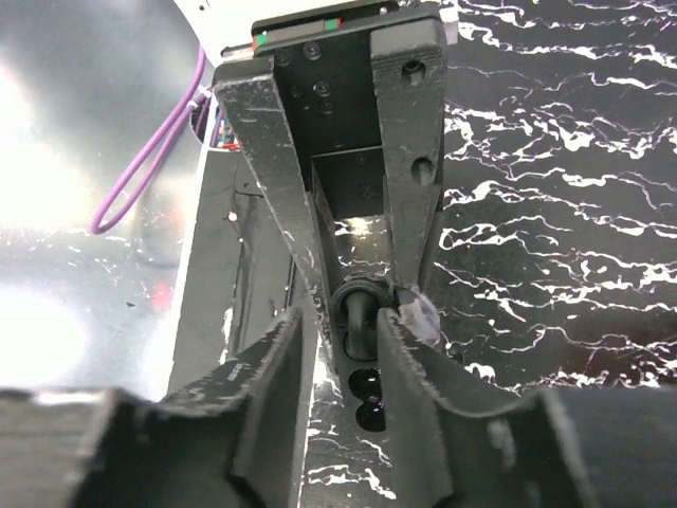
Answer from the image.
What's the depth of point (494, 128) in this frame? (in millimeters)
518
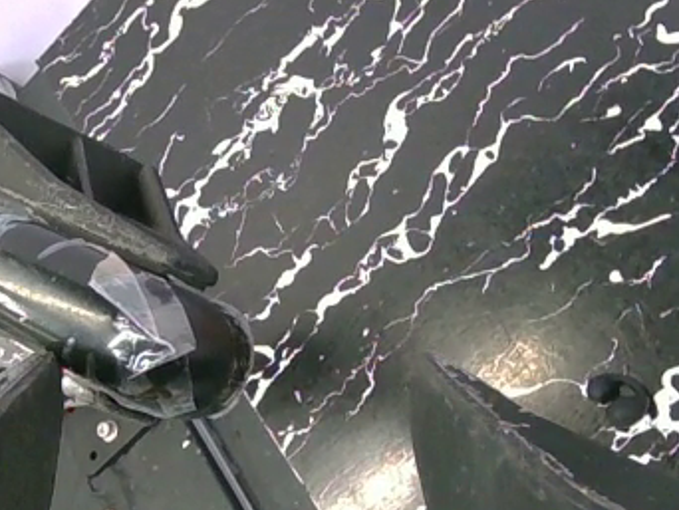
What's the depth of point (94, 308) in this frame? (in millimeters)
134
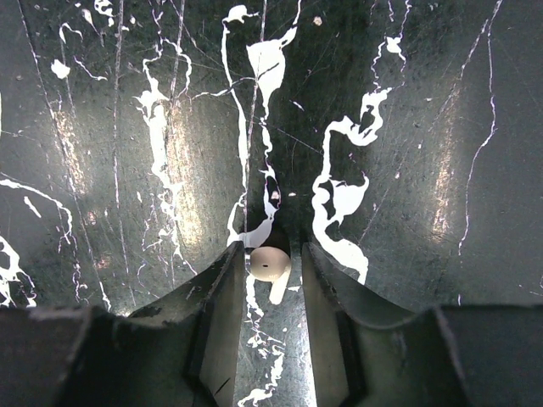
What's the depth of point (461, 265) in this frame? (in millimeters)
151
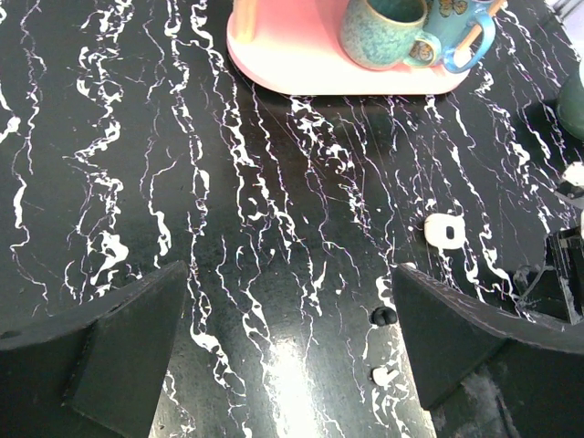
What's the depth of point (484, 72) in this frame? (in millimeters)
619
